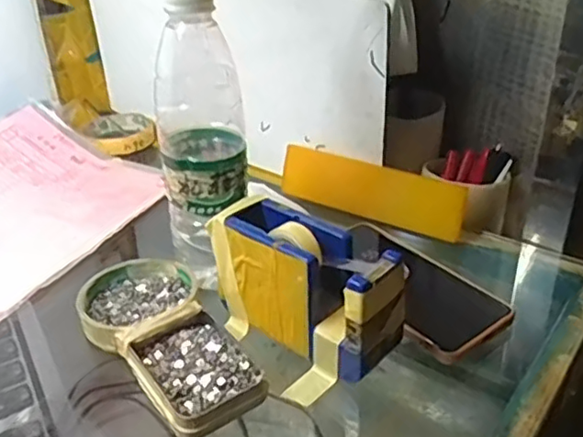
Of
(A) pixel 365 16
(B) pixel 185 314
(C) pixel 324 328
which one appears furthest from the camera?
(A) pixel 365 16

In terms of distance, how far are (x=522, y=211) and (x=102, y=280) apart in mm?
386

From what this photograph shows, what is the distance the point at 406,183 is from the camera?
56.1 centimetres

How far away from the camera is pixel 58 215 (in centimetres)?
61.3

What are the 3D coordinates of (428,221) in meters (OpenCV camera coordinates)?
(0.125, 0.003, 0.552)

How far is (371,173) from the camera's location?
0.58 metres

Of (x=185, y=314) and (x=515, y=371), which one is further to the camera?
(x=515, y=371)

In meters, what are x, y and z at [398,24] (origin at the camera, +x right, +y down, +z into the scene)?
(0.103, -0.186, 0.580)

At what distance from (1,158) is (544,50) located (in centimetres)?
55.4

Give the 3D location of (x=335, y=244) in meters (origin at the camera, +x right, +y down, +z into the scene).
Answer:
(0.029, 0.017, 0.401)

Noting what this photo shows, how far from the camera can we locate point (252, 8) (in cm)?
60.4

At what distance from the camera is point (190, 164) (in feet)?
1.42

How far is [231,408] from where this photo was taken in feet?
1.20

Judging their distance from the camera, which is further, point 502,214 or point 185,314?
point 502,214

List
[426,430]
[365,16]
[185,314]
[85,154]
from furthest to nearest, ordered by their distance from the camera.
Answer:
1. [85,154]
2. [426,430]
3. [365,16]
4. [185,314]

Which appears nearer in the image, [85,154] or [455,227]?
[455,227]

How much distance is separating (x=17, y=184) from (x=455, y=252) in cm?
44.9

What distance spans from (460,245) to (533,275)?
69 millimetres

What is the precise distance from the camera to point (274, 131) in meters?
0.65

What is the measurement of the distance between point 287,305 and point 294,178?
0.792 feet

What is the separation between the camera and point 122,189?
66.2cm

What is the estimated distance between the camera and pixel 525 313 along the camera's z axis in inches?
22.02

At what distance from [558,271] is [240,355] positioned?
0.28 metres
